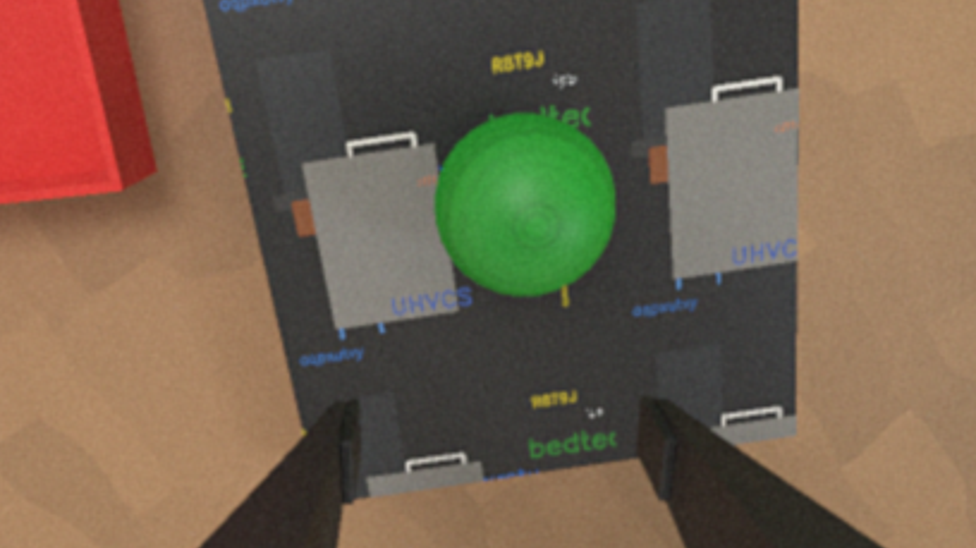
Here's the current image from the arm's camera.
> How far must the end effector travel sideways and vertically to aim directly at the book in cm? Reply in plain English.
0.2 centimeters to the left and 7.7 centimeters up in the gripper frame.
> If the hand keeps moving straight where it points, how far until the fingertips are level with the ball in cm? Tell me briefly.
2.1 centimeters or so.
> Please report the left/right offset of the ball from the gripper. I need it in cm. Tell me briefly.
0.6 centimeters to the right, approximately.
> Relative to my fingertips, how far to the side is the surface at <216, 455> in cm? Tell me briefly.
Approximately 8.4 centimeters to the left.
> How much reach is still needed along the approach axis to get level with the book in cm? Tell me briefly.
Around 6.3 centimeters to go.
> In the wrist view, how should the gripper be shifted to sit in line with the surface at <520, 84> in cm? Answer in a sentence.
The move is 0.9 centimeters to the right and 6.3 centimeters up.
> Homework: given the wrist camera view, must the robot's hand move up or down to point directly at the surface at <216, 455>? Tell me briefly.
Down from the camera's view.
> From the fingertips, how far forward (along the gripper axis) is the surface at <520, 84> in cm? Tell me briefly.
6.3 centimeters or so.
